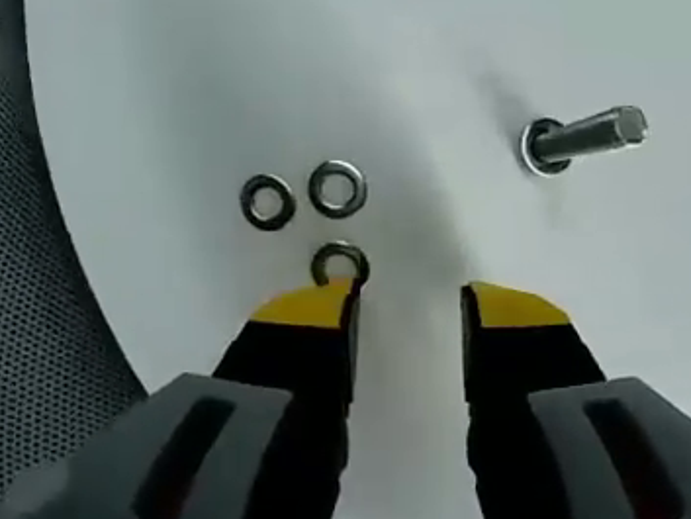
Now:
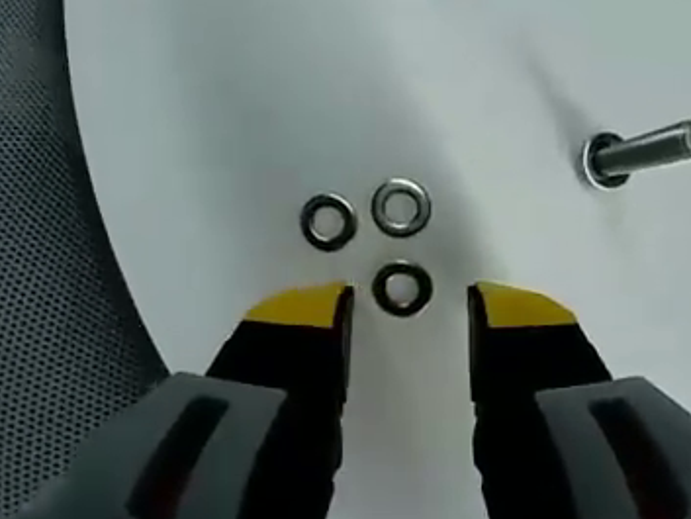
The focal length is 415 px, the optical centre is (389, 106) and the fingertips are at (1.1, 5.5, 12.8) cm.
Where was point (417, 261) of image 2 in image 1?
[354, 242]
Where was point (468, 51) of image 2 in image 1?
[409, 35]
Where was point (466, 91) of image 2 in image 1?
[406, 74]
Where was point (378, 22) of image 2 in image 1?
[320, 5]
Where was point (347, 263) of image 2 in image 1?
[287, 244]
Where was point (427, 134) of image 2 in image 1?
[372, 118]
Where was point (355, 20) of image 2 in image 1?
[297, 3]
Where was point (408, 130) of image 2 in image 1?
[352, 113]
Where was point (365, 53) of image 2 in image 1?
[306, 36]
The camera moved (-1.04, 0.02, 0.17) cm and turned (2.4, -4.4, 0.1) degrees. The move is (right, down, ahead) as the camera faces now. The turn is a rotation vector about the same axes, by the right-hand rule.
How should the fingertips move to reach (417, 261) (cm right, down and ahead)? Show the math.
In image 1: (354, 242)
Lens distortion: too large to triangulate
Depth by eye ≈ 13.2 cm
Right of the camera ≈ 1.0 cm
Down from the camera ≈ 5.2 cm
From the fingertips = (right, down, depth) − fingertips = (1.0, 5.2, 13.2) − (1.1, 5.5, 12.8) = (-0.1, -0.3, 0.4) cm
Between the fingers? yes
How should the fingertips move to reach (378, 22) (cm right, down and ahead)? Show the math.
In image 1: (320, 5)
Lens distortion: too large to triangulate
Depth by eye ≈ 15.2 cm
Right of the camera = (x − centre x) × depth ÷ focal length = (378 − 389) × 15.2 ÷ 415 = -0.4 cm
Down from the camera = (y − centre y) × depth ÷ focal length = (22 − 106) × 15.2 ÷ 415 = -3.1 cm
From the fingertips = (right, down, depth) − fingertips = (-0.4, -3.1, 15.2) − (1.1, 5.5, 12.8) = (-1.5, -8.6, 2.4) cm
Between the fingers? no
